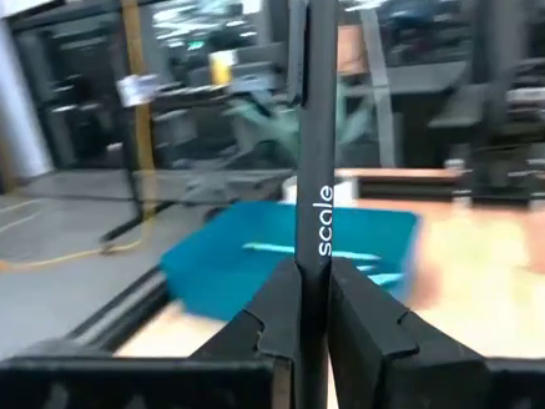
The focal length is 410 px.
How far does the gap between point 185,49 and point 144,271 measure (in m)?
1.979

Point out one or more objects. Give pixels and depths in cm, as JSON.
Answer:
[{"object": "black pen", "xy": [312, 168], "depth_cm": 10.1}]

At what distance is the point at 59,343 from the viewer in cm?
30.7

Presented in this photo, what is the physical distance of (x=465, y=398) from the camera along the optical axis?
0.038 meters

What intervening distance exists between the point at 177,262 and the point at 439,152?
0.768 metres

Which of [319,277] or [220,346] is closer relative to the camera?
[220,346]

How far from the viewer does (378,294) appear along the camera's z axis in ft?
0.271

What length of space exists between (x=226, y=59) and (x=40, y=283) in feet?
5.552

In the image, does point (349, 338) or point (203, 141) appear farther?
point (203, 141)

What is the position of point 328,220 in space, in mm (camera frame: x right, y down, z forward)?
(14, 4, 101)

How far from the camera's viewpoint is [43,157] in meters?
4.534

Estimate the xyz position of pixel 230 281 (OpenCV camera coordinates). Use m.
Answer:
(-0.042, 0.076, 0.399)

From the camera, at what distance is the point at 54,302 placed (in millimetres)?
2162

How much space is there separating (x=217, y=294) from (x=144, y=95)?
203.3 centimetres

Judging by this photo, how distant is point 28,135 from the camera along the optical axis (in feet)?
14.363

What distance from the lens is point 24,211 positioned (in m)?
3.726

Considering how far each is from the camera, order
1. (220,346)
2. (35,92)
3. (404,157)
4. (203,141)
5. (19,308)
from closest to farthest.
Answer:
1. (220,346)
2. (404,157)
3. (19,308)
4. (203,141)
5. (35,92)

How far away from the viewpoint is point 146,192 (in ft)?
11.734
